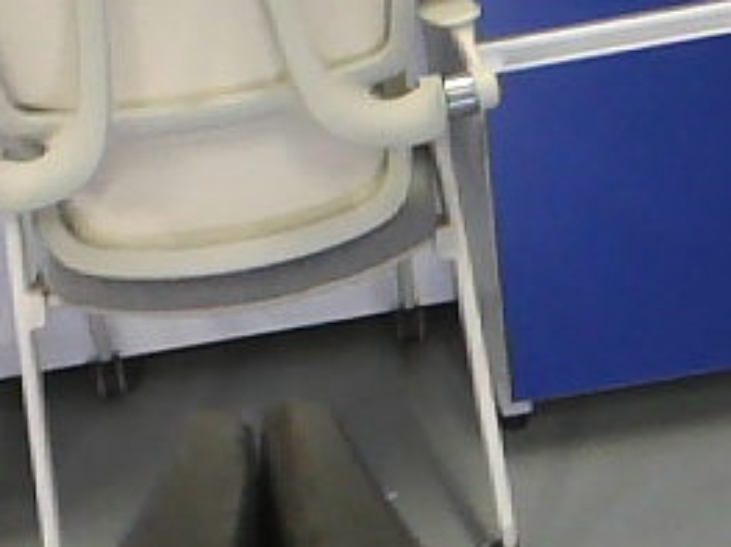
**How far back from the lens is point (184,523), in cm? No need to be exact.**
about 10 centimetres

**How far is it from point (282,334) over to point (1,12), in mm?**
about 927 millimetres

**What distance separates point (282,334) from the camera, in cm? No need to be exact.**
about 200 centimetres

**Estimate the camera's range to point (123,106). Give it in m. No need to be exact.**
about 1.21 metres

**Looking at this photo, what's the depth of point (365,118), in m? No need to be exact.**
about 1.23 metres

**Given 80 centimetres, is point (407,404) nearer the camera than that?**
no

